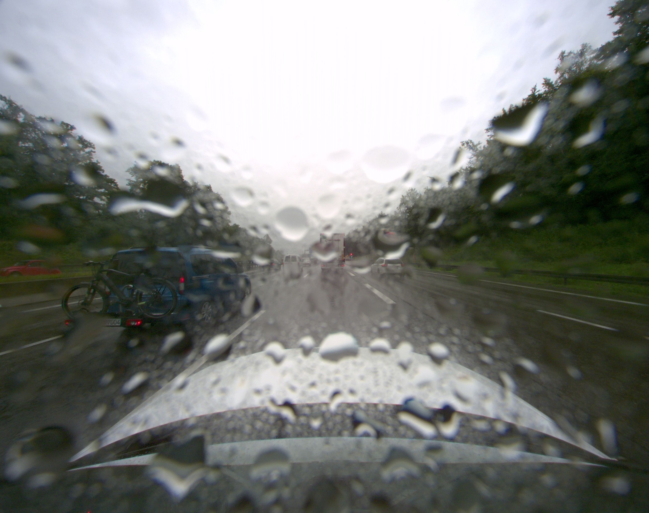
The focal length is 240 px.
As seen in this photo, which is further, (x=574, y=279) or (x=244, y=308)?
(x=574, y=279)

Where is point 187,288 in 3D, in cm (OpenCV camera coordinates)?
(-263, 61, 453)

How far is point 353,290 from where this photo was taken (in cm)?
2478

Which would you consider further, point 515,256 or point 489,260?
point 489,260

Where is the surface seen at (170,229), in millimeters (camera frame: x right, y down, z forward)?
(-42758, -6815, 65686)

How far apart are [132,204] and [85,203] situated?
3668cm

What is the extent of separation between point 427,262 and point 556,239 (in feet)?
52.2

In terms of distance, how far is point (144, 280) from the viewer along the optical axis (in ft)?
13.2

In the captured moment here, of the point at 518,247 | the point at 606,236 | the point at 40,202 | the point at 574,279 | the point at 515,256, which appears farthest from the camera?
the point at 40,202

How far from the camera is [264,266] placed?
1173 inches

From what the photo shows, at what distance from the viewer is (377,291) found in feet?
34.4

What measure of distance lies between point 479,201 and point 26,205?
229 ft

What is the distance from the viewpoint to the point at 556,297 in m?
8.69

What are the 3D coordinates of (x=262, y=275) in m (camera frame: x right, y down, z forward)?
(-8.17, 2.54, 29.84)

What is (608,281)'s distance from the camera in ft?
34.8

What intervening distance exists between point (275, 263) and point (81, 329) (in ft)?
86.8

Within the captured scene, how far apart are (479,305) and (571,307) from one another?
8.21 ft

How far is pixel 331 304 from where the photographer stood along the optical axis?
81.1 feet

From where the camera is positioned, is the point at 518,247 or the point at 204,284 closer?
the point at 204,284

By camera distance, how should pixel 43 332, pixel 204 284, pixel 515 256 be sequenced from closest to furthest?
pixel 43 332, pixel 204 284, pixel 515 256

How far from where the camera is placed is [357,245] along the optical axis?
2486cm

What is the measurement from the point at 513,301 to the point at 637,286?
19.8 ft

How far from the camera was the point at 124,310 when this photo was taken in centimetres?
391
